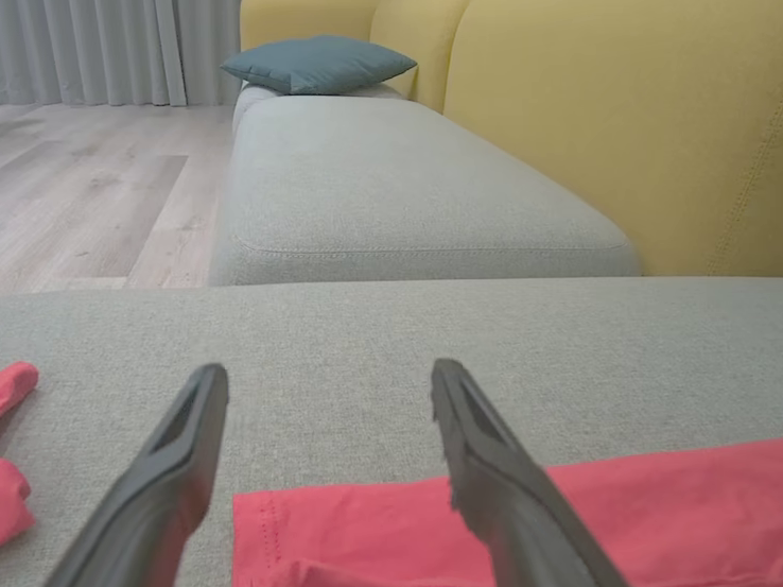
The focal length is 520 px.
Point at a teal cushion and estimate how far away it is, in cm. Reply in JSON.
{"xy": [324, 64], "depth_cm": 157.4}
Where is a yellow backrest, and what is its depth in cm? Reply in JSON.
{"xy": [744, 93], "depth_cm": 56.9}
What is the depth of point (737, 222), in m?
0.607
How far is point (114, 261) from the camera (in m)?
1.346
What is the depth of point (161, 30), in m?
3.240
